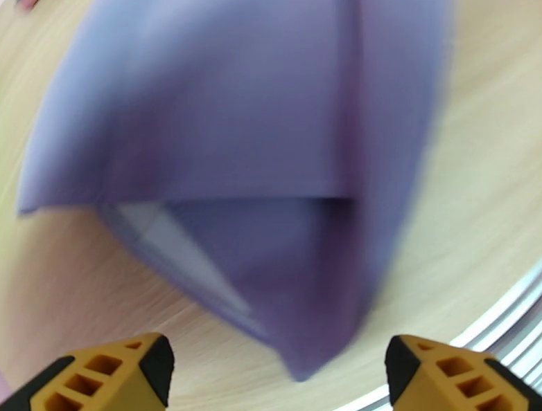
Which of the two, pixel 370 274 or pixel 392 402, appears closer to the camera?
pixel 392 402

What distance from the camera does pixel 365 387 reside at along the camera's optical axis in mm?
130

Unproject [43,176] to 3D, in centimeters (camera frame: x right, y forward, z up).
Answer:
(-16.7, 16.0, 2.2)

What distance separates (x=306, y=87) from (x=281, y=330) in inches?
4.66

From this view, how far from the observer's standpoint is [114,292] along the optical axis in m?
0.152

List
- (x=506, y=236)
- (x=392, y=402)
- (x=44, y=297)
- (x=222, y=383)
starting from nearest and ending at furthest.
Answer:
(x=392, y=402) < (x=506, y=236) < (x=222, y=383) < (x=44, y=297)

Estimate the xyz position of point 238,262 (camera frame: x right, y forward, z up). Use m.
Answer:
(-0.015, 0.137, -0.027)

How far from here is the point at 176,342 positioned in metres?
0.146

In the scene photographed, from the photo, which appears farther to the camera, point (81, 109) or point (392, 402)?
point (81, 109)

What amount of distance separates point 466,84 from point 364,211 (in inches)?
3.54

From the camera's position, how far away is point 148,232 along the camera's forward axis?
0.476 feet

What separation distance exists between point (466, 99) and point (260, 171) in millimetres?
114

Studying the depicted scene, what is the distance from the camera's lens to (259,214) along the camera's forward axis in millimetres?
135

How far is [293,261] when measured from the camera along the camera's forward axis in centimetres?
13.3

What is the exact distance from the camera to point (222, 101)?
0.135 meters

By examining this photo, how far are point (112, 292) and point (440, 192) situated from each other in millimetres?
190

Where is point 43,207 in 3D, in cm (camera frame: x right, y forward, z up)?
(-16.7, 16.1, 0.0)

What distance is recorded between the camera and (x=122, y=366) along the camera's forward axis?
0.212ft

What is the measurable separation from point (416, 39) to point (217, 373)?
0.698 ft

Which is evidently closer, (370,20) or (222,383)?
(370,20)

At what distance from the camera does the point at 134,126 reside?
14.4 cm

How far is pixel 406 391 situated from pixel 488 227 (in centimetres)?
9.6

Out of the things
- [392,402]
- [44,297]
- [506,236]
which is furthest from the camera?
[44,297]
